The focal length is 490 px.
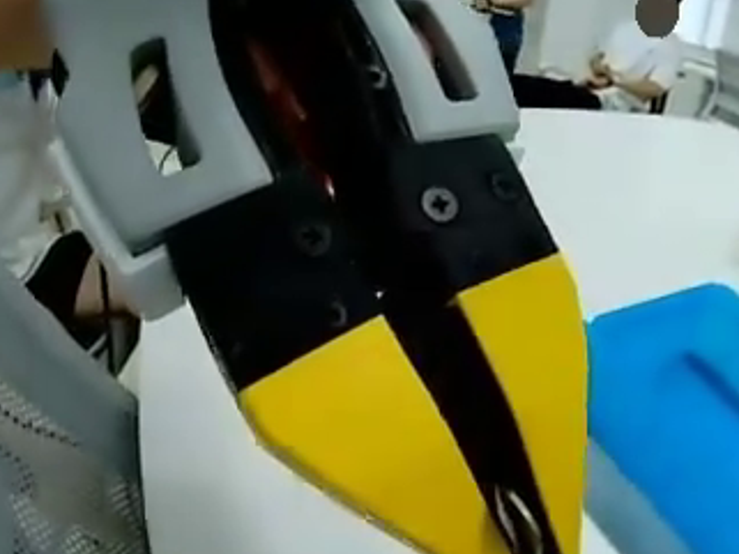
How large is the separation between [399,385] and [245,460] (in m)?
0.187

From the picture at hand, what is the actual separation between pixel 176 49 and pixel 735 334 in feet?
0.958

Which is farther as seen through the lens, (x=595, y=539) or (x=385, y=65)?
(x=595, y=539)

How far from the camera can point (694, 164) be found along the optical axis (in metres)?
0.589

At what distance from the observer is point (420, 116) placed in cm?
7.2

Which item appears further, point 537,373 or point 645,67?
point 645,67

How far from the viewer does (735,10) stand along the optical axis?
141.39 inches

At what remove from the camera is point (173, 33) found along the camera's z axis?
0.209 ft

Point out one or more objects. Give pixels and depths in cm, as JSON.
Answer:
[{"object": "tweezers", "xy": [519, 536], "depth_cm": 6.5}]

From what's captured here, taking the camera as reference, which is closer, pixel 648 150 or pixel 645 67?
pixel 648 150

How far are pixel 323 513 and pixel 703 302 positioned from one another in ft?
0.767

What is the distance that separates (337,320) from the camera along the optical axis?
2.41 inches

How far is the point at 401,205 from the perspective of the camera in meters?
0.070

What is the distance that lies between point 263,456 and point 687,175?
612 mm

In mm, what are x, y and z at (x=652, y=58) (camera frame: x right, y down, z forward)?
(1164, -1028, 1749)

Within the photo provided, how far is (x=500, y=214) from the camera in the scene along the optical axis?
0.239 feet

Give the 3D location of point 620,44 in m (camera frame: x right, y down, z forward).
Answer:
(1.053, -1.116, 1.847)

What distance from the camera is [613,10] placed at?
119.90 inches
